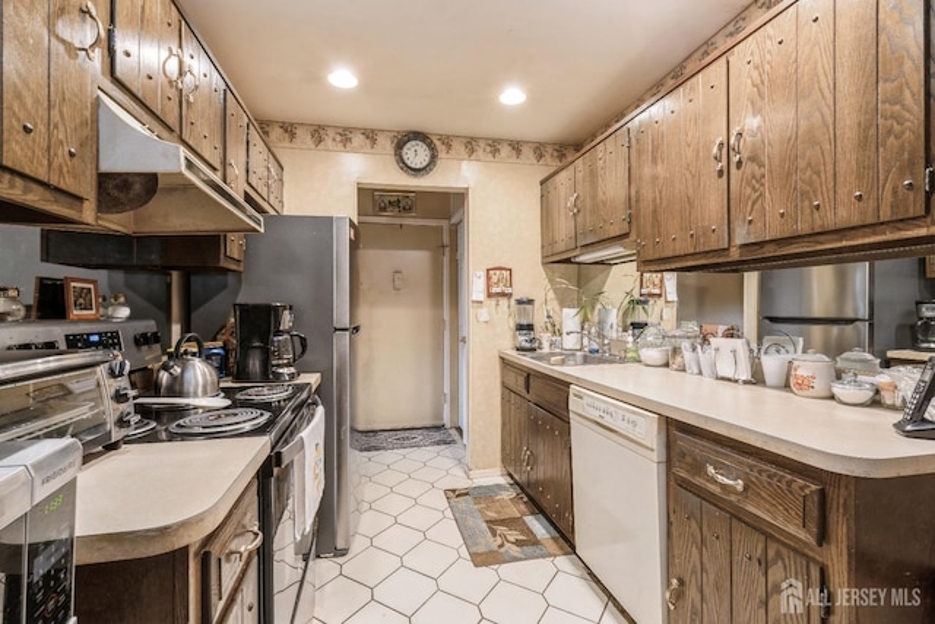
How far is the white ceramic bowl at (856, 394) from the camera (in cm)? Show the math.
Edges: (831, 390), (876, 392)
Actual size ≈ 13.8 cm
Size in the image = √((876 − 831)² + (392 − 390)²) = 45 px
Focal length ≈ 430 px
Distance from the camera = focal length × actual size ÷ size in the image = 430 × 13.8 ÷ 45 = 131.9 cm
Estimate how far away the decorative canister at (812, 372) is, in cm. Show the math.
Edges: (812, 351), (812, 398)
Actual size ≈ 15.9 cm
Size in the image = 398 − 351 = 47 px
Distance from the camera = focal length × actual size ÷ size in the image = 430 × 15.9 ÷ 47 = 145.5 cm
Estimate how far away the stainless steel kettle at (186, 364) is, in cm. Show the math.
Edges: (187, 333), (187, 398)
Actual size ≈ 23.7 cm
Size in the image = 398 − 333 = 65 px
Distance from the camera = focal length × actual size ÷ size in the image = 430 × 23.7 ÷ 65 = 156.8 cm
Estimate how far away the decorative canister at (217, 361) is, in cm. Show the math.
Edges: (217, 341), (220, 377)
Actual size ≈ 18.1 cm
Size in the image = √((220 − 217)² + (377 − 341)²) = 36 px
Distance from the camera = focal length × actual size ÷ size in the image = 430 × 18.1 ÷ 36 = 216.2 cm
